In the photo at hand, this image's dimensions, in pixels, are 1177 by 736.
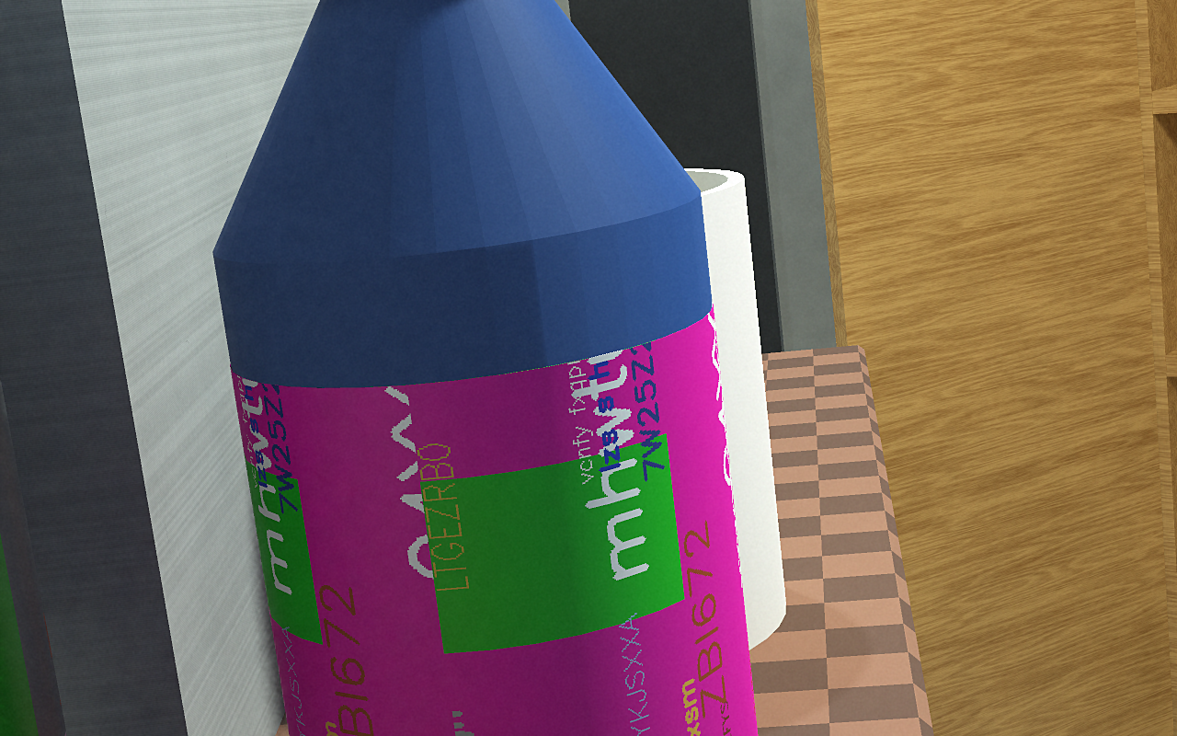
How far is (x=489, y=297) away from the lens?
0.638 feet

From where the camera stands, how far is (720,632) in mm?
218

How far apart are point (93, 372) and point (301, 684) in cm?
6.5

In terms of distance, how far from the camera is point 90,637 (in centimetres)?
26.3

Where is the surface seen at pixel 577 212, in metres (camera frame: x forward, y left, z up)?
(0.198, 0.001, 0.017)

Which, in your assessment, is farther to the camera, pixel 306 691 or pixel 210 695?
pixel 210 695

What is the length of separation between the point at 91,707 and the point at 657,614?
10.2 cm

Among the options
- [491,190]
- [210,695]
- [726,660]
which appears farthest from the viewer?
[210,695]

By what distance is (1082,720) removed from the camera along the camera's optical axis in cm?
147.3

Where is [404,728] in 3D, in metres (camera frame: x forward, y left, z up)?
(0.206, 0.021, -0.041)

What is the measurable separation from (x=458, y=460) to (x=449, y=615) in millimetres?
18

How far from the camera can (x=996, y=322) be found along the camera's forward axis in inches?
54.19

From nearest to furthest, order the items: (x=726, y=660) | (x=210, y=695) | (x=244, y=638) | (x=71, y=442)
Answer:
(x=726, y=660) → (x=71, y=442) → (x=210, y=695) → (x=244, y=638)

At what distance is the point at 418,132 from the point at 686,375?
42 millimetres

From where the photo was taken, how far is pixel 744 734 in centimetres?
22.4

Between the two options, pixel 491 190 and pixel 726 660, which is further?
pixel 726 660

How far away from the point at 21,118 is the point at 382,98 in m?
0.073

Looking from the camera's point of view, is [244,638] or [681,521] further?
[244,638]

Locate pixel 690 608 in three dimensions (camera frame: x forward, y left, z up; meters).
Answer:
(0.212, -0.012, -0.028)

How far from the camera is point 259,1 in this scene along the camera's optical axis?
15.50 inches

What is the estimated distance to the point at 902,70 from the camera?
130.5cm

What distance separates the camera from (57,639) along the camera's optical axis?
26.3cm

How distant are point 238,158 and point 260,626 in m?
0.092
